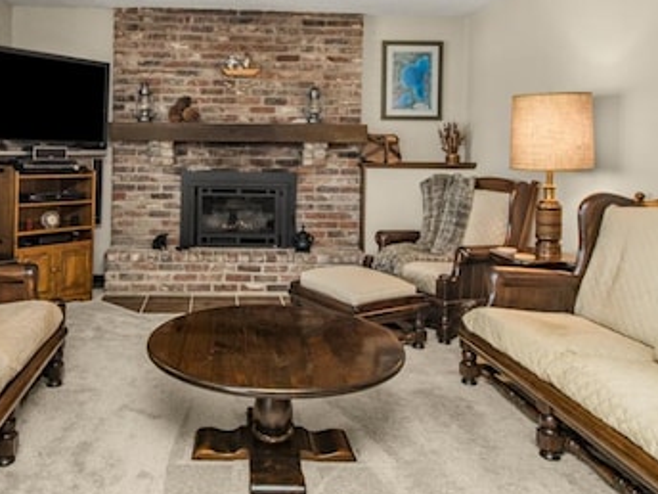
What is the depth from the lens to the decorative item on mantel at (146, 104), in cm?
535.9
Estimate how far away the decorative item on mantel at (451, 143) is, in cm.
543.8
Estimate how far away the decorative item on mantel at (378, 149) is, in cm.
552.3
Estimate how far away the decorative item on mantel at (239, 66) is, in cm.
532.2
